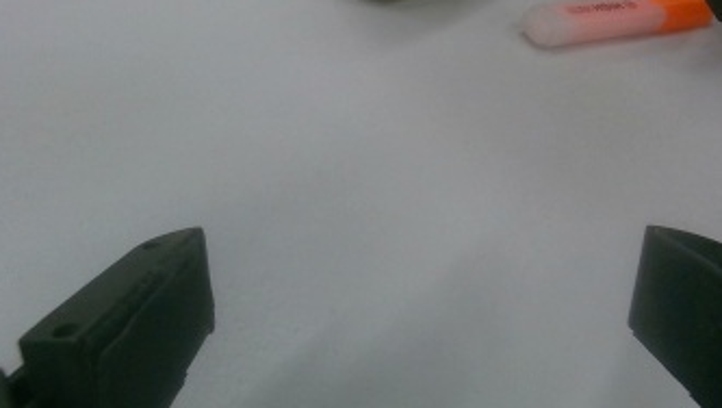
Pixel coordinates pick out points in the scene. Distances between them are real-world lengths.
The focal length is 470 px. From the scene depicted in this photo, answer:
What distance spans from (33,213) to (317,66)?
13.0cm

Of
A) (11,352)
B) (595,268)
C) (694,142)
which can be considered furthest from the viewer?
(694,142)

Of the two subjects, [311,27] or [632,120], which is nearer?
[632,120]

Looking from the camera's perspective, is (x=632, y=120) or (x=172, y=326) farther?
(x=632, y=120)

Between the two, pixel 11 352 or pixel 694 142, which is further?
pixel 694 142

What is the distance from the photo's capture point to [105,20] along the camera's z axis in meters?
0.241

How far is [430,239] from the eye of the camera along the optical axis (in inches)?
6.43

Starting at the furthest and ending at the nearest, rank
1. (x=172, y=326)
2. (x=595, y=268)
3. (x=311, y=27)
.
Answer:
(x=311, y=27)
(x=595, y=268)
(x=172, y=326)

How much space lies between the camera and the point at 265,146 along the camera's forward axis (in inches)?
7.45

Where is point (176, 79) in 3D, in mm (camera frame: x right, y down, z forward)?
(-82, -56, 214)

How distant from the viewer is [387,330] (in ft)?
0.461

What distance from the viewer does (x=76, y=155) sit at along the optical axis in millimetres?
181

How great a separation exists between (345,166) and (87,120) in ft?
0.349

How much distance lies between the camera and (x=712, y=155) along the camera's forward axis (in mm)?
200

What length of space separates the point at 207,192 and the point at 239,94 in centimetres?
5.7

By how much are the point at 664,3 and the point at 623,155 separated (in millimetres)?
121

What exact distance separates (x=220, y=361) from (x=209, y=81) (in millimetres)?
131

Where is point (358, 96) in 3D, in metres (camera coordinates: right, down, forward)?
(-0.001, -0.048, 0.213)

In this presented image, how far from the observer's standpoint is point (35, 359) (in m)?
0.057

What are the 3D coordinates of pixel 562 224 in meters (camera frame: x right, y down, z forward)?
(0.074, 0.008, 0.170)

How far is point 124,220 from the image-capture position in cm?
16.2

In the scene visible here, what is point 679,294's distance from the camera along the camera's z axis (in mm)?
79

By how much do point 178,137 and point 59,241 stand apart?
2.27 inches
